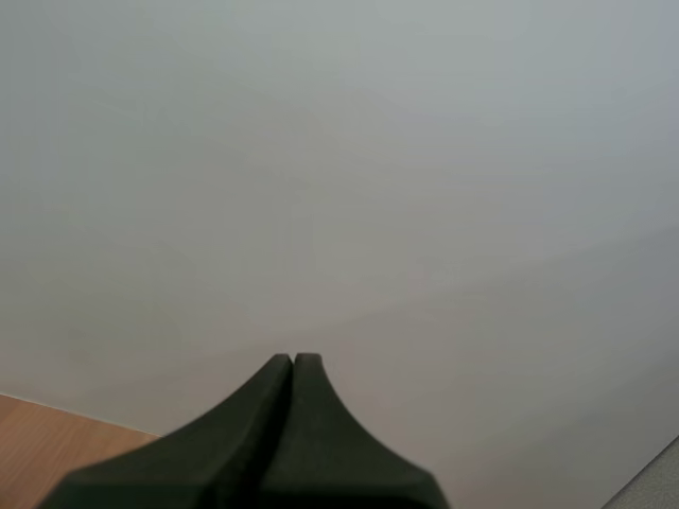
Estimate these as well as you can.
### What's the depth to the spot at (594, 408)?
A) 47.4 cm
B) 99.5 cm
A

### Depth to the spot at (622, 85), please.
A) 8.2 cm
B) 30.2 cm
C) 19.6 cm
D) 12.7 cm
B

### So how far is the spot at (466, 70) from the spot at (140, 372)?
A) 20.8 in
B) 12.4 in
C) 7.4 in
A

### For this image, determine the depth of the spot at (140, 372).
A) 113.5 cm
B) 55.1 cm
B

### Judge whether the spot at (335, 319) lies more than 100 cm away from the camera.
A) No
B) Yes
A

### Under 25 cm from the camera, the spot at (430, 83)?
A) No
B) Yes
A

